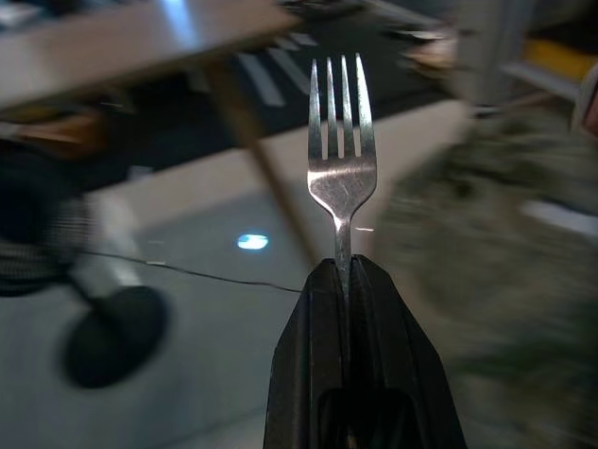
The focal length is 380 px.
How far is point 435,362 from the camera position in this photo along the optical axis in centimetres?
7.5

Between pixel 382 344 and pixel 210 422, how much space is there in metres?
0.95

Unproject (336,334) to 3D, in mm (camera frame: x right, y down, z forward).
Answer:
(7, 21, 75)

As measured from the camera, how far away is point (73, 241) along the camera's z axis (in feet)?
2.94

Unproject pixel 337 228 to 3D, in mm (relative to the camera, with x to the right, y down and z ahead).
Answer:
(11, 1, 111)

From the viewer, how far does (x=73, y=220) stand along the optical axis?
0.89 m

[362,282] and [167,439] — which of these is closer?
[362,282]

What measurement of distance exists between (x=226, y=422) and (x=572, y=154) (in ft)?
2.78

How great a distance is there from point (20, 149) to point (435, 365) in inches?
38.50

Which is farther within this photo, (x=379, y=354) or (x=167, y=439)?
(x=167, y=439)

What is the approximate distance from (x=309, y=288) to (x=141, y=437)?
100.2cm

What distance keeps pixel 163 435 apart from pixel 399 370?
99.4cm

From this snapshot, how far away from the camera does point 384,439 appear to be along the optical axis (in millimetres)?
69

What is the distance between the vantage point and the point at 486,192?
61.8 centimetres

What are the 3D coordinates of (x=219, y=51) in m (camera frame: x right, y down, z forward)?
(-0.120, -0.263, 0.592)

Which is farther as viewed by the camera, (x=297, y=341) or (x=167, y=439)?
(x=167, y=439)

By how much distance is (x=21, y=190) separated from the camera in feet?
2.78

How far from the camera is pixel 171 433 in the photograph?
0.90m

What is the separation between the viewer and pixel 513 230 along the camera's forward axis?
54.5cm

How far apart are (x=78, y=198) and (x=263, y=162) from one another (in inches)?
16.81

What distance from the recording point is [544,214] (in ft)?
1.84
